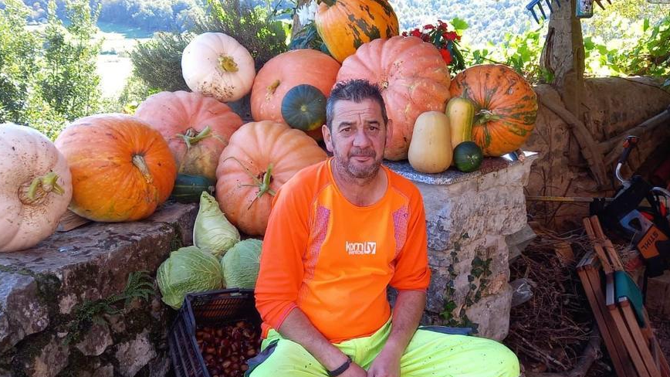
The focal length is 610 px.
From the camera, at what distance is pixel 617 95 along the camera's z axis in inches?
305

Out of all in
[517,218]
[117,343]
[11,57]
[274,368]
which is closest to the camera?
[274,368]

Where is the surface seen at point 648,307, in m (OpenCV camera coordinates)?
(2.92, 1.11, 5.55)

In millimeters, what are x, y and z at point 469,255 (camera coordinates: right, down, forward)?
(810, 402, 3627)

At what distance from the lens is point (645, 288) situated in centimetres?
554

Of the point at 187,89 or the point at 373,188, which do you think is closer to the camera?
the point at 373,188

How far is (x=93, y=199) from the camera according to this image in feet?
10.2

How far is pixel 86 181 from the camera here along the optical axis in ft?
10.1

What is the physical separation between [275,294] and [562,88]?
18.8 ft

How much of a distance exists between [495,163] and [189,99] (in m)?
2.08

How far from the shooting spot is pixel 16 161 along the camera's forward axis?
2.72 m

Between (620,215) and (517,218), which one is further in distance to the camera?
(620,215)

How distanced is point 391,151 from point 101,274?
1.74 metres

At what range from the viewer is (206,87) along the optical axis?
4.34 meters

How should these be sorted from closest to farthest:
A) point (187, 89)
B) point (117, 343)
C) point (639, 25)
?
1. point (117, 343)
2. point (187, 89)
3. point (639, 25)

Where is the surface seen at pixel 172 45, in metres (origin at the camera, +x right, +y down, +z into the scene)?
(-1.49, -1.32, 5.69)

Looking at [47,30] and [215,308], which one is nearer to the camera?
[215,308]

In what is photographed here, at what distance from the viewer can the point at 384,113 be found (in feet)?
8.31

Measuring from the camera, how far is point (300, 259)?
2473 millimetres

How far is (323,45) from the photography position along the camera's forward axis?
459cm

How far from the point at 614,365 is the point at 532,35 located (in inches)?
218

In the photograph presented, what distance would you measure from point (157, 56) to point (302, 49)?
194cm

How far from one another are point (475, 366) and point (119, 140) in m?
2.14
